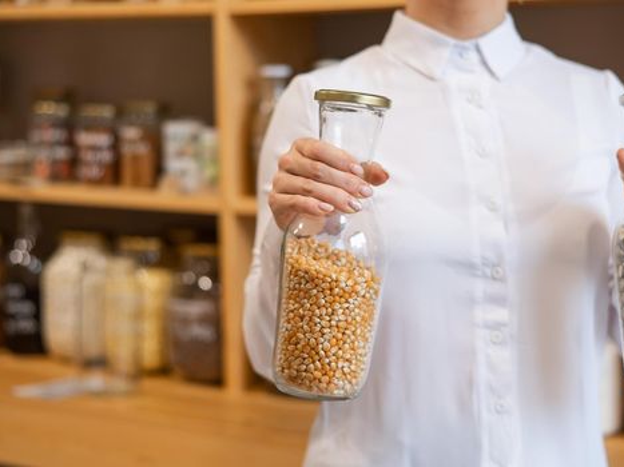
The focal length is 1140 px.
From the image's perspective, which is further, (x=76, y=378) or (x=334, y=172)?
(x=76, y=378)

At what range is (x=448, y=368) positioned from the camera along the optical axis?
1.22 metres

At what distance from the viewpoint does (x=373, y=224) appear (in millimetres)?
1109

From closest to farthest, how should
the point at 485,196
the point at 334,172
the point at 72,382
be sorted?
the point at 334,172 → the point at 485,196 → the point at 72,382

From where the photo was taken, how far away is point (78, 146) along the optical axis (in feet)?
7.48

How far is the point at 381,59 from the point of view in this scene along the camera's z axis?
131 centimetres

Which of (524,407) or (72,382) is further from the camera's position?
(72,382)

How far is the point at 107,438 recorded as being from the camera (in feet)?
6.39

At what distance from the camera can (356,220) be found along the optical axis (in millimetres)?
1096

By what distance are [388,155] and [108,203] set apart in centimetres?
102

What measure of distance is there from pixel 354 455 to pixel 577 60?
95 cm

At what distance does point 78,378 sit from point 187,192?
434mm

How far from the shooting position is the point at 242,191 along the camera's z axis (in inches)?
79.5

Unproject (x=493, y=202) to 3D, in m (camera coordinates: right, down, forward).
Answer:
(0.19, -0.03, 1.21)

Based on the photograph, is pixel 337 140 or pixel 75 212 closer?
pixel 337 140

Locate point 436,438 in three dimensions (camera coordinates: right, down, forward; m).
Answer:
(0.14, 0.22, 1.24)

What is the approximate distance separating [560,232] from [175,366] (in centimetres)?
110

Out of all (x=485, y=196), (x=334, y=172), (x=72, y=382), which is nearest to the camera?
(x=334, y=172)

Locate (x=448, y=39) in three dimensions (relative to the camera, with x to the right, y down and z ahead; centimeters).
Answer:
(15, -22, 126)

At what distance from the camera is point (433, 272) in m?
1.21

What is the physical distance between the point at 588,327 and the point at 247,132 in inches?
36.1

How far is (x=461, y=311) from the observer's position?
1.21m

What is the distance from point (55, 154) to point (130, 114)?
22 centimetres
